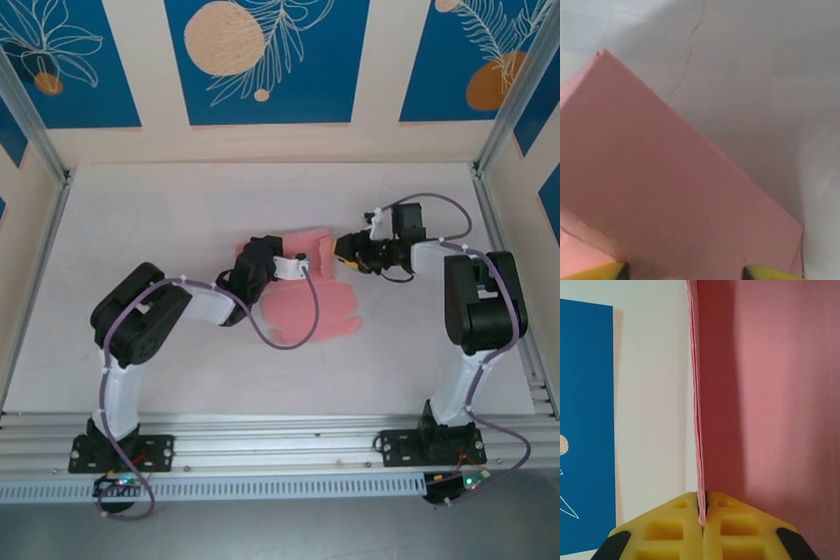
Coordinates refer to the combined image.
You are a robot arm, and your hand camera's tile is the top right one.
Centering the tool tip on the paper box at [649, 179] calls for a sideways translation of 0.4 inches to the left.
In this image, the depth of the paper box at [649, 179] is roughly 3.5 inches.
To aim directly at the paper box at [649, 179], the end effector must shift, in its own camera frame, up.
